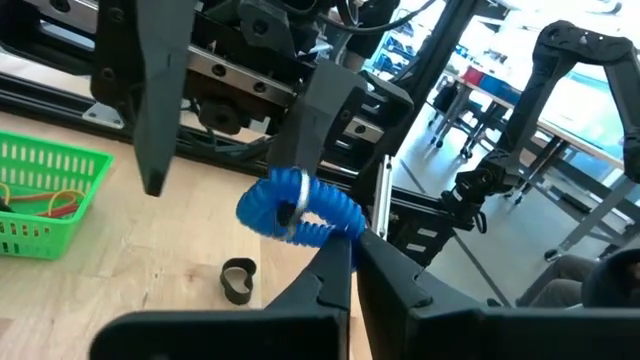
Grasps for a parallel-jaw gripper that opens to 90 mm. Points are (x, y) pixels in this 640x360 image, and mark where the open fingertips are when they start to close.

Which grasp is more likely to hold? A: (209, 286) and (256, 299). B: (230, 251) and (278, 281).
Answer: A

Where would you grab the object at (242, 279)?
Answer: [[208, 277], [261, 288]]

